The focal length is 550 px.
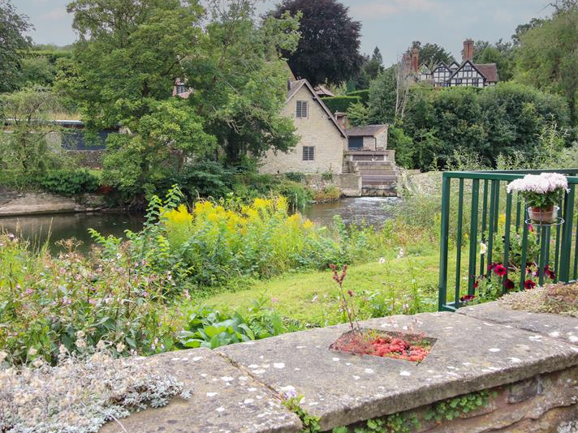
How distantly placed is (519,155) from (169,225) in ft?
44.0

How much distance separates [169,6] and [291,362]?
25528mm

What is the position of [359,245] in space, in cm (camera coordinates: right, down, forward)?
(121, 50, 949)

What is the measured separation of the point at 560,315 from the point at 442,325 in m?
0.74

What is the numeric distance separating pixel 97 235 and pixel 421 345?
575cm

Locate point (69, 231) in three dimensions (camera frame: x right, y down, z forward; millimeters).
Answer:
(-8674, 592, 21913)

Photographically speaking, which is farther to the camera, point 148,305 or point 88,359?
point 148,305

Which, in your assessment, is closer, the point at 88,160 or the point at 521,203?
the point at 521,203

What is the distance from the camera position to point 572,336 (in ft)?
9.05

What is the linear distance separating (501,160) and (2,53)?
26796mm

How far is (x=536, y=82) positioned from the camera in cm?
4493

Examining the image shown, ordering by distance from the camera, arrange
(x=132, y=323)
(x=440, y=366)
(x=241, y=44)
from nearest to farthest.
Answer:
(x=440, y=366) → (x=132, y=323) → (x=241, y=44)

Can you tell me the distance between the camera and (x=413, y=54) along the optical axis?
54843 mm

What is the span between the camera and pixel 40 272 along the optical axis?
3904 millimetres

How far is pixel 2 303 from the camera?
3.00m

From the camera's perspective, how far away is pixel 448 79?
6554cm

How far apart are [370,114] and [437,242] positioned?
3482 cm

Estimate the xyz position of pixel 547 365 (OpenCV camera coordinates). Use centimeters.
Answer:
(119, 68, 251)

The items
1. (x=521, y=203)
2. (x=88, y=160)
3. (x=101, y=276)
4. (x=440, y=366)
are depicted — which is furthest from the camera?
(x=88, y=160)

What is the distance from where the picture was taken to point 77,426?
1.80 meters

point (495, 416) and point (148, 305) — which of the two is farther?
point (148, 305)

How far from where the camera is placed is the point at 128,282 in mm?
3113

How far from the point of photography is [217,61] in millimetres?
26631
